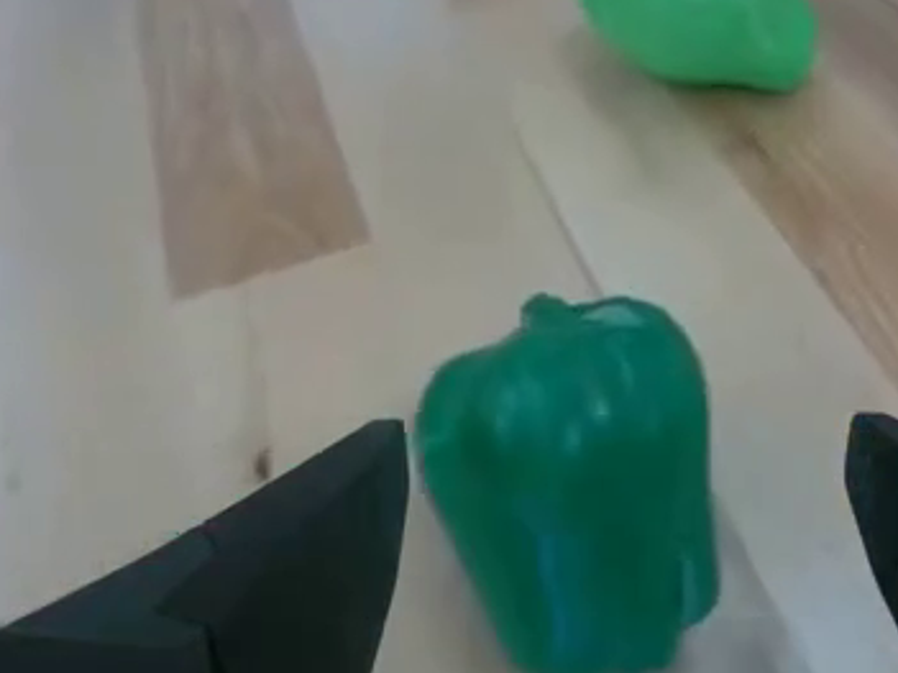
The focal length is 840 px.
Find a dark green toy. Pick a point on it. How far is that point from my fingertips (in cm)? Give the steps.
Where the fingertips would meet: pixel (631, 445), depth ≈ 10.9 cm
Dark green toy: pixel (561, 418), depth ≈ 11.3 cm
Forward = object depth − fingertip depth = 11.3 − 10.9 = 0.4 cm
Right of the fingertips ≈ -0.9 cm
Down from the fingertips ≈ -0.3 cm
Total distance = √(forward² + right² + down²) = √(0.4² + (-0.9)² + (-0.3)²) = 1.0 cm
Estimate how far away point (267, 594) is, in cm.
6.6
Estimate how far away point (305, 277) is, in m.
0.19
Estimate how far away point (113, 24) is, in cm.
25.6
